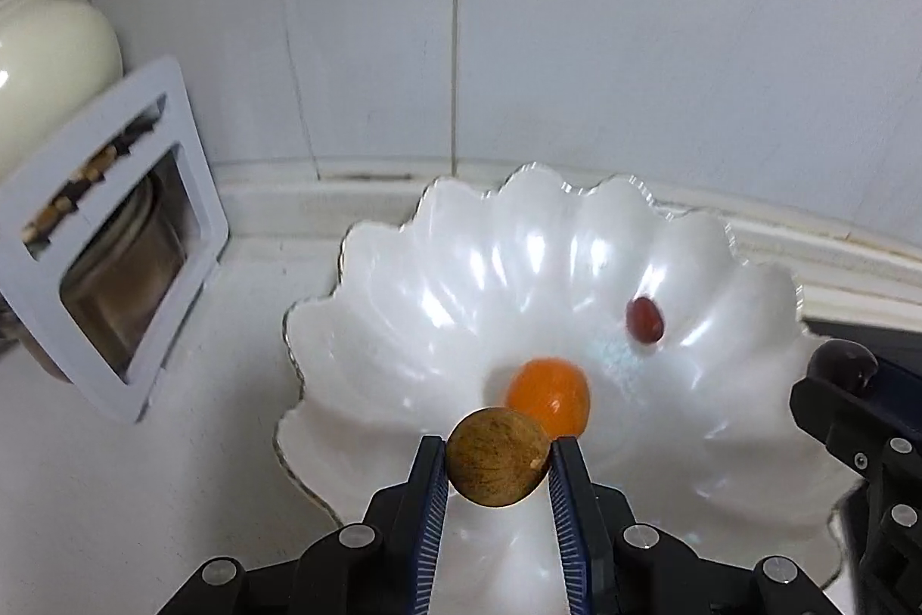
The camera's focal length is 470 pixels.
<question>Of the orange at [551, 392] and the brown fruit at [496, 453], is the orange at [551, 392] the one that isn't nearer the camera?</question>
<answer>Yes.</answer>
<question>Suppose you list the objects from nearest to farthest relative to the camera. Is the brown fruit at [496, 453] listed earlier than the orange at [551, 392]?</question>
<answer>Yes.</answer>
